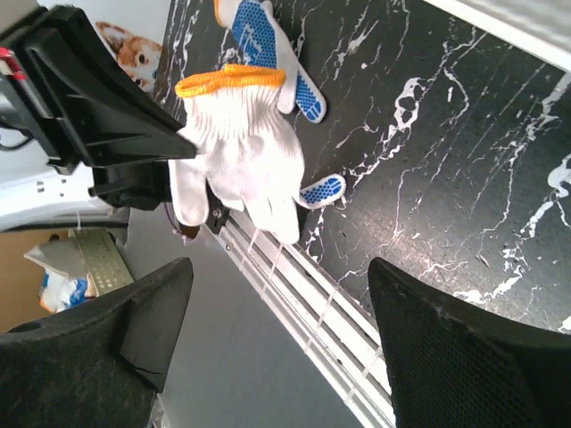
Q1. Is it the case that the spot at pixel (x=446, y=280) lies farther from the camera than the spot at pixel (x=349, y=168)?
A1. no

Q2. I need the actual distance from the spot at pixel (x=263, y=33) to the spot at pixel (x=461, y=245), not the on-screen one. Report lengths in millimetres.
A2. The distance is about 306mm.

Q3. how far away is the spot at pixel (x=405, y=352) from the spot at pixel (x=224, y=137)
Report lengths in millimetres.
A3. Around 215mm.

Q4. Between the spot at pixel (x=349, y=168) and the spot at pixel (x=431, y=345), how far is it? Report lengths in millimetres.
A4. Around 269mm, point to point.

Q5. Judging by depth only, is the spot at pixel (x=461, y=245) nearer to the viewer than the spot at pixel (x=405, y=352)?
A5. no

